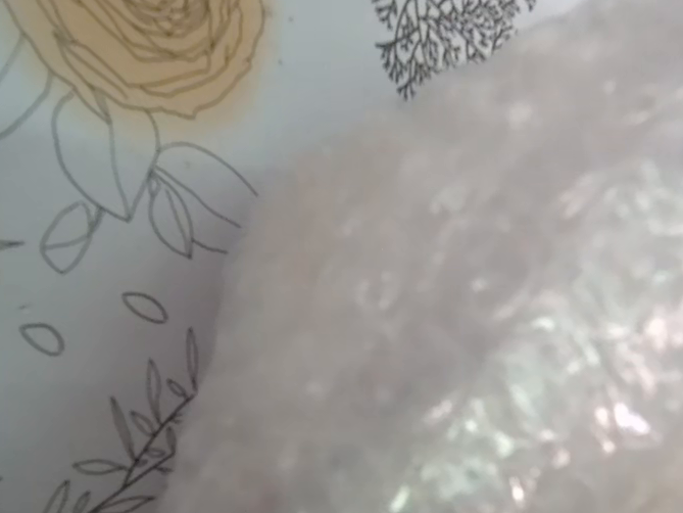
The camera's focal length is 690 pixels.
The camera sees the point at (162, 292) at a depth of 4.4 inches.
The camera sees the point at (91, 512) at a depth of 4.1 inches.
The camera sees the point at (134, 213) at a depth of 4.4 inches.
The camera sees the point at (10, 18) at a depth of 4.1 inches.
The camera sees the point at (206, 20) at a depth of 4.8 inches.
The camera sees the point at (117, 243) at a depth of 4.3 inches.
